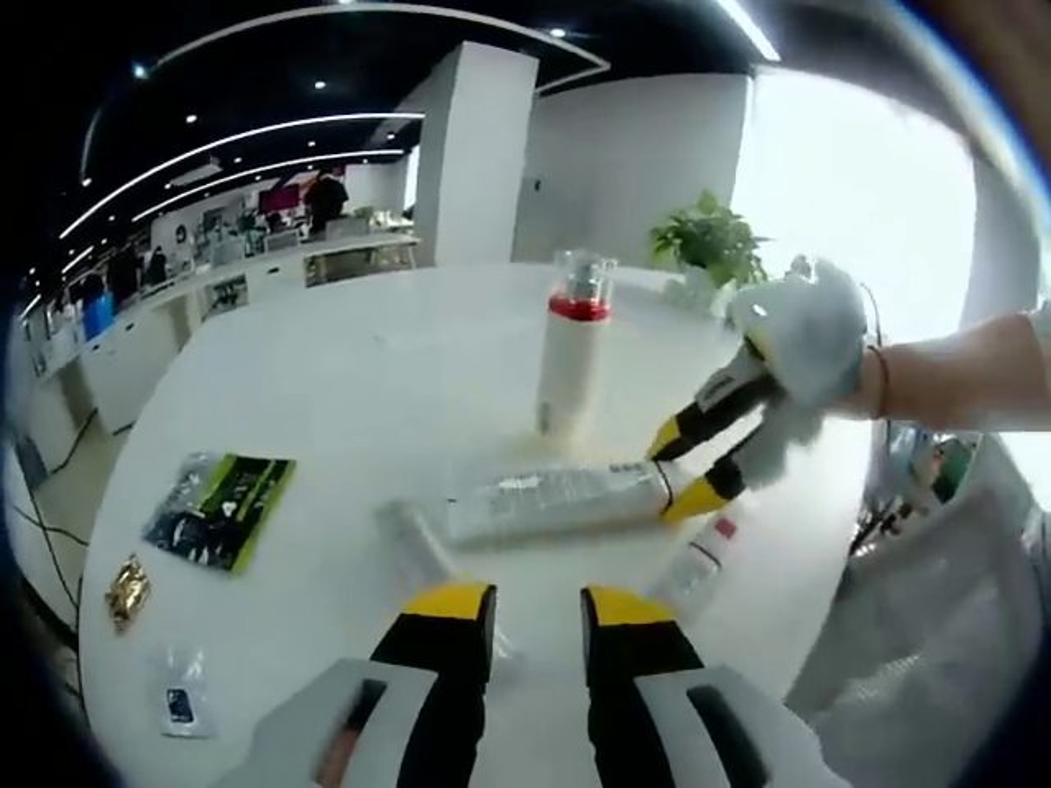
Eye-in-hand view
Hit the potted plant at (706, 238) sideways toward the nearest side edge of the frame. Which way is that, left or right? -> Right.
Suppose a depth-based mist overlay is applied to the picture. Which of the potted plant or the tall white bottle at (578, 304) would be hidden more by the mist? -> The potted plant.
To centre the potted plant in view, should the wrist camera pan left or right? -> Right.
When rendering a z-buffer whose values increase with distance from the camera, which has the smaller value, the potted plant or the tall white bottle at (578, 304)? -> The tall white bottle.
